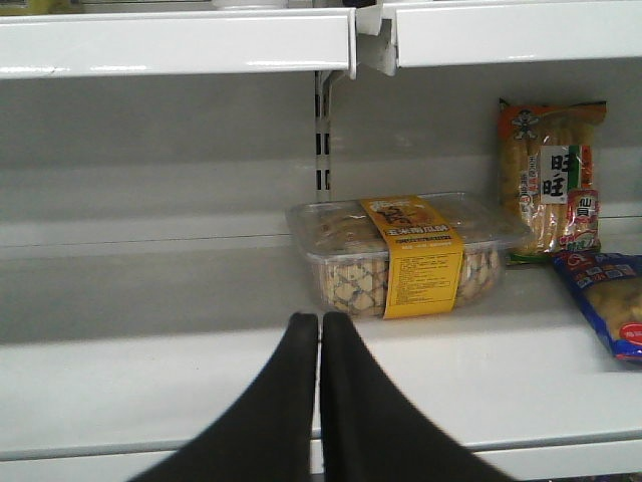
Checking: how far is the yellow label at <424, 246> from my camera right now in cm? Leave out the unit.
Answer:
47.9
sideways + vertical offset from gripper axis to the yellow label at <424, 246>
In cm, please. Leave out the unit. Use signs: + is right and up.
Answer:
(10.2, -12.1)
